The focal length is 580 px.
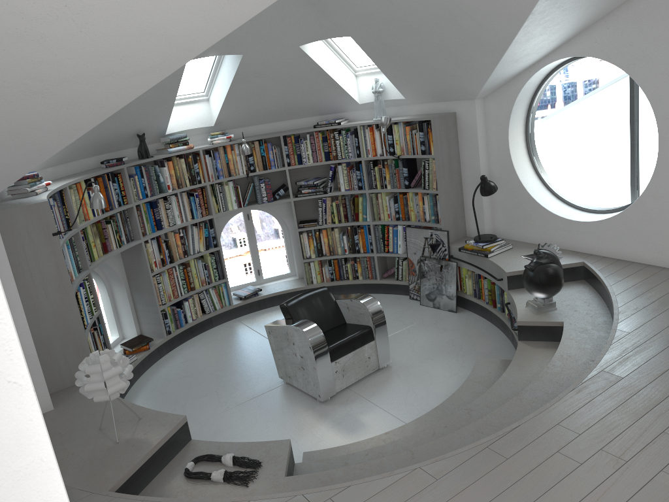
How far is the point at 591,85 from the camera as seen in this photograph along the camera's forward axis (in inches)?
1282

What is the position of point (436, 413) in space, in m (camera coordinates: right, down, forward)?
(0.73, 1.29, 4.16)

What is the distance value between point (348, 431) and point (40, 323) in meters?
2.37

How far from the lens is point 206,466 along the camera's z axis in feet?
11.1

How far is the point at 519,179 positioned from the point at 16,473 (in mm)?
5210

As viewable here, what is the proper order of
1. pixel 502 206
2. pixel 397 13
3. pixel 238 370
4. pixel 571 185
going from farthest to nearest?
pixel 571 185, pixel 502 206, pixel 238 370, pixel 397 13

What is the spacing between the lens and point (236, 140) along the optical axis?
6.55 meters

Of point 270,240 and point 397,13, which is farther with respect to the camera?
point 270,240

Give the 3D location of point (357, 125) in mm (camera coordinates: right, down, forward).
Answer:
(252, -1207, 6486)

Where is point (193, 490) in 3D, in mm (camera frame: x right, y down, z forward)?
(-781, 1417, 3196)

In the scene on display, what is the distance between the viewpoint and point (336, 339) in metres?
4.96

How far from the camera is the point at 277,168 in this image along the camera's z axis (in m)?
6.74

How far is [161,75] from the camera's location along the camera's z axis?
2821mm

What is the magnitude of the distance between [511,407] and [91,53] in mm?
2968

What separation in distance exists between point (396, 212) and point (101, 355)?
3960 mm

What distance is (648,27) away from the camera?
440cm

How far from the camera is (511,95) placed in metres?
5.60

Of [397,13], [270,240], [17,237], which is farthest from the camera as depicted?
[270,240]

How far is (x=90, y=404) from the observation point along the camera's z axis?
394 cm

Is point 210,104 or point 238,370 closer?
point 238,370

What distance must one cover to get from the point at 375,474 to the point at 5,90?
257 cm

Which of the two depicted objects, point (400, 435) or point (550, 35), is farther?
point (550, 35)

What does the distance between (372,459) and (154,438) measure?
131 centimetres
